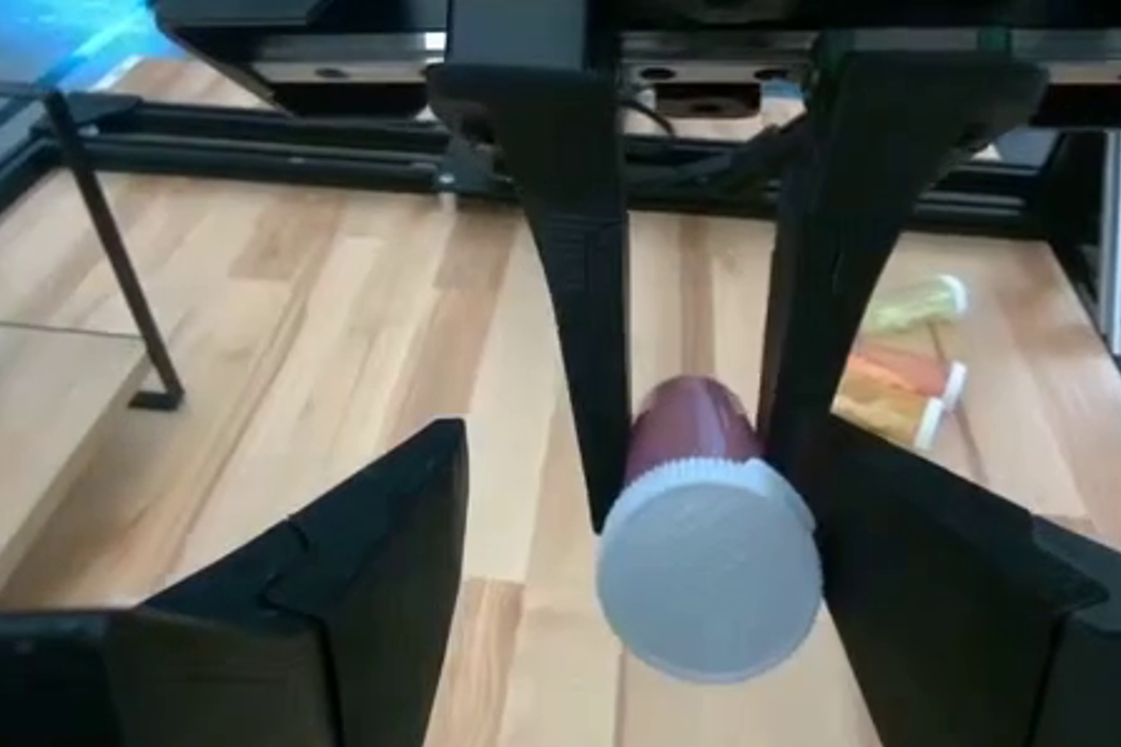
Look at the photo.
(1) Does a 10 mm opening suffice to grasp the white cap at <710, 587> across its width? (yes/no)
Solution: No.
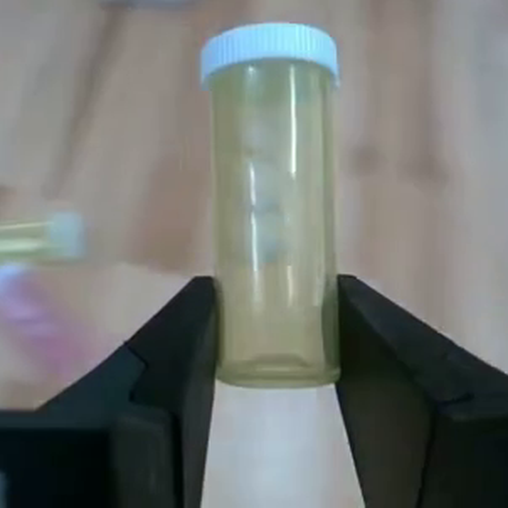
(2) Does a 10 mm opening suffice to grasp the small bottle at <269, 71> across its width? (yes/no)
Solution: No.
